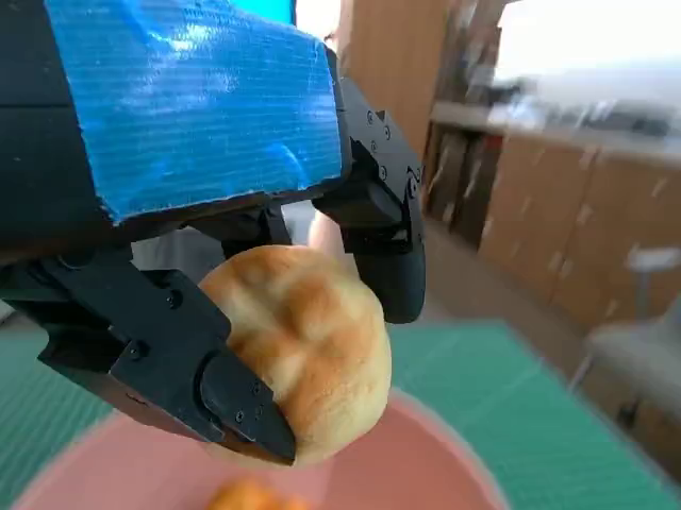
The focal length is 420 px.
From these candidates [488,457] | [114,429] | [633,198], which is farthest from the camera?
[633,198]

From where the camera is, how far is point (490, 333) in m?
0.491

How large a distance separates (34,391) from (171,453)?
0.669ft

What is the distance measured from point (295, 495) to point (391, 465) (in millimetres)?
56

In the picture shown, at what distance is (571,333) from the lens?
1.676 m

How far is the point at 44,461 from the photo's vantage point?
281mm

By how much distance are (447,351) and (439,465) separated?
25.1 centimetres

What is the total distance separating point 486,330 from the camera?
49.5cm

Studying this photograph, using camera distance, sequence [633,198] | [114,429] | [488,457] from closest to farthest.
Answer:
[114,429] → [488,457] → [633,198]

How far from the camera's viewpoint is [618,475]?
313 mm

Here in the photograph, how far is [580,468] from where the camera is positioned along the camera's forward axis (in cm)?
31.6

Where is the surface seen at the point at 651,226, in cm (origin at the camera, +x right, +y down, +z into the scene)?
(106.1, -10.5, 140.2)

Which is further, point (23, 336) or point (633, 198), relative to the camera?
point (633, 198)

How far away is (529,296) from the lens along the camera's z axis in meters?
1.930

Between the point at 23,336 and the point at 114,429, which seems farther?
the point at 23,336

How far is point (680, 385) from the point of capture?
820 millimetres

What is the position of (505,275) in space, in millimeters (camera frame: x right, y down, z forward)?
(840, 91, 2097)

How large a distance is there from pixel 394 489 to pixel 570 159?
1.856m

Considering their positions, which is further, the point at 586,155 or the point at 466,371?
the point at 586,155

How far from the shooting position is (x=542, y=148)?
1.891 metres

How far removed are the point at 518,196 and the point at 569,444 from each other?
6.147ft

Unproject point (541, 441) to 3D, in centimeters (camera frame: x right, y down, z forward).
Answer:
(16.5, 15.0, 33.8)

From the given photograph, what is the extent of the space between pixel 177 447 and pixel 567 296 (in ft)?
6.056
